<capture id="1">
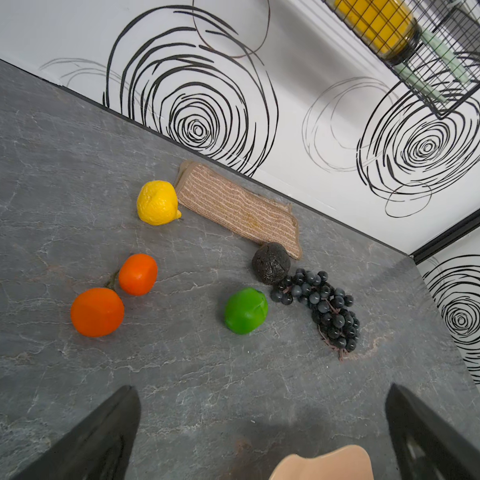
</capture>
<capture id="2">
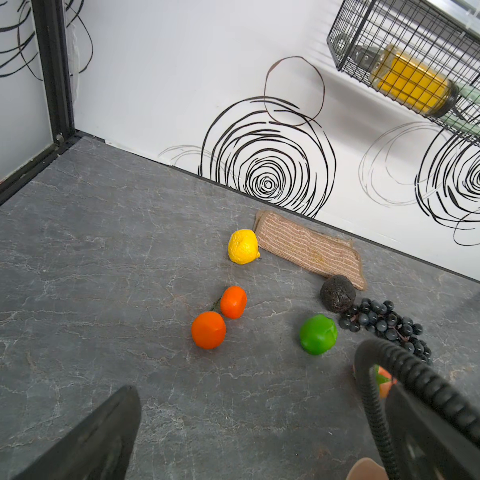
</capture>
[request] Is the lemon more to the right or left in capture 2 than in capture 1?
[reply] right
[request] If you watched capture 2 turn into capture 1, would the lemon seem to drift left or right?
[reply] left
